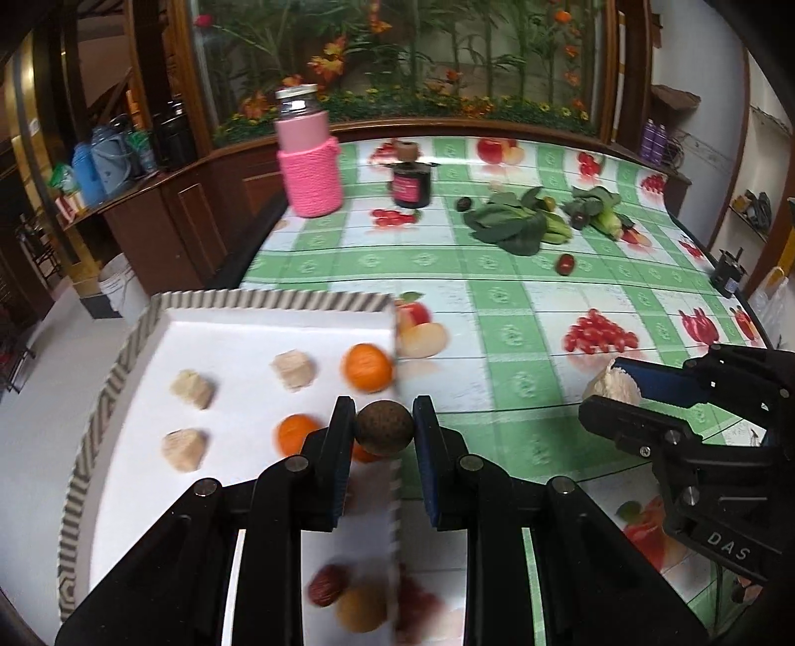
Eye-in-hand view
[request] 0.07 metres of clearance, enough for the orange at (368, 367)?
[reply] yep
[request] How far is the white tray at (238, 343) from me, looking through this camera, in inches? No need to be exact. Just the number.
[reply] 9
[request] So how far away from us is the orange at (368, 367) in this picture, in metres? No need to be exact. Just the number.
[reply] 0.19
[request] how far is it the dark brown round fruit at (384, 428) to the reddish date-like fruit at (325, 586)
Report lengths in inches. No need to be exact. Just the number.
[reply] 4
